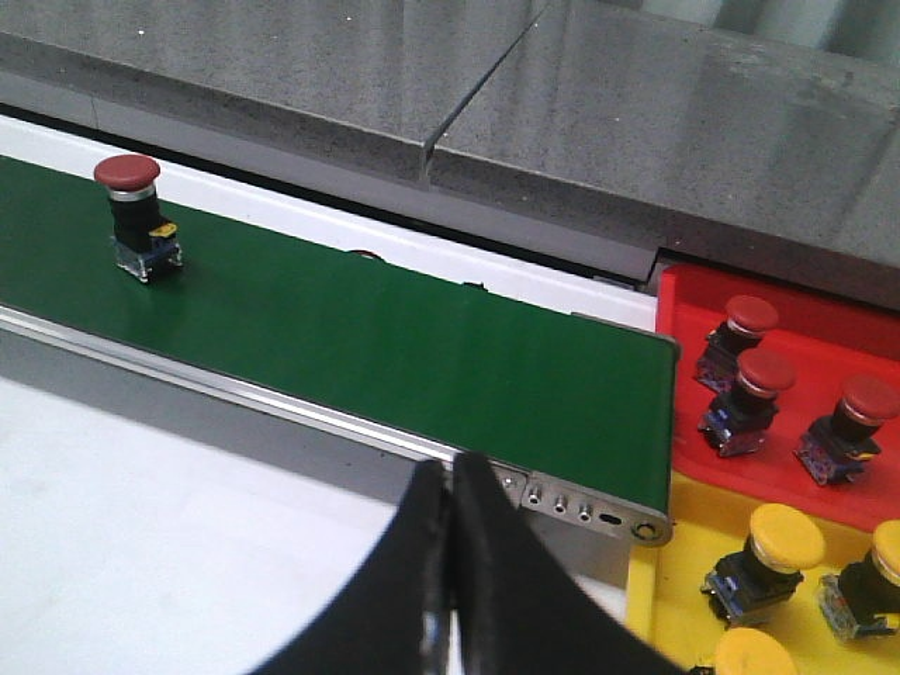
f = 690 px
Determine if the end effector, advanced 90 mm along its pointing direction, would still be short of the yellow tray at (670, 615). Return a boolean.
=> true
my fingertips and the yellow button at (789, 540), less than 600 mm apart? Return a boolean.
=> true
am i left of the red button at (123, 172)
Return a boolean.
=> false
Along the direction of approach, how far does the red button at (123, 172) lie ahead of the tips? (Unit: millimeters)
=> 334 mm
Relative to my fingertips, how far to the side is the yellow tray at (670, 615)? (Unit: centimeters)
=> 12.4 cm right
